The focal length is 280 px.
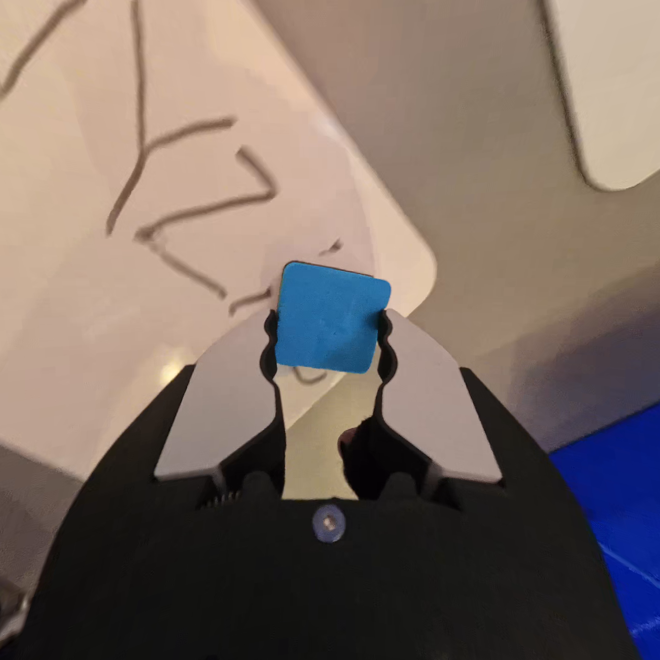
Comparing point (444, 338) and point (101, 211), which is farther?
point (444, 338)

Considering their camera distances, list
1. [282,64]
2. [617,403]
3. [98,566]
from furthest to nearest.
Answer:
[617,403] > [282,64] > [98,566]

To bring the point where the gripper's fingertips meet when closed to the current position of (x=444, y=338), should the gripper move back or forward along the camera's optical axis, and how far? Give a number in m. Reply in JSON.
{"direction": "forward", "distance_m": 0.029}

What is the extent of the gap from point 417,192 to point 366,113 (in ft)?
0.140

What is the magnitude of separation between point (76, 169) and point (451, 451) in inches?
6.70

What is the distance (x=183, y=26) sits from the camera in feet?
0.344

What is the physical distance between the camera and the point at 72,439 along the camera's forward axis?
15.3 cm

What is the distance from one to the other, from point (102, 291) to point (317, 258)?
0.339ft

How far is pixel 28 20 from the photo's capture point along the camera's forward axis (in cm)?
9.7

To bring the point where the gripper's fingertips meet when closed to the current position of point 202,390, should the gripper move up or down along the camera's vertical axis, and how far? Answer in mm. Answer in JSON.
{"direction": "down", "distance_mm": 26}

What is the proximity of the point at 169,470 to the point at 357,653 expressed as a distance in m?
0.048

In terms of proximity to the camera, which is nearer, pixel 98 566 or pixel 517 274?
pixel 98 566

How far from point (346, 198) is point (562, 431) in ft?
0.802

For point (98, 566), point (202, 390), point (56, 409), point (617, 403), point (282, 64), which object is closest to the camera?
point (98, 566)

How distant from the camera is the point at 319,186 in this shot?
132 millimetres

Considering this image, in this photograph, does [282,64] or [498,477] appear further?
[282,64]

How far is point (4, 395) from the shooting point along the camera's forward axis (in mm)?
139

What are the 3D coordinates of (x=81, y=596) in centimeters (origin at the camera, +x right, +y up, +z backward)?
(-3.9, -4.2, -4.4)

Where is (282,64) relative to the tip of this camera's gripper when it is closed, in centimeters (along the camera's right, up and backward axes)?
(-1.9, 10.1, 3.0)

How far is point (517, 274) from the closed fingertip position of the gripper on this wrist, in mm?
119

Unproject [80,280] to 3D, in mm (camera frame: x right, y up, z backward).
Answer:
(-115, 23, -128)

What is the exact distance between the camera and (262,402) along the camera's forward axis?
0.078 meters

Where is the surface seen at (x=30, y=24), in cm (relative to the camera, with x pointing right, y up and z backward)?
(-10.6, 10.8, -9.8)

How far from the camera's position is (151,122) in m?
0.113

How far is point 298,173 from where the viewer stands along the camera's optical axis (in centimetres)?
12.9

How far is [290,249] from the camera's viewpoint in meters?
0.139

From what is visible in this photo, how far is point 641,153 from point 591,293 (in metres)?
0.078
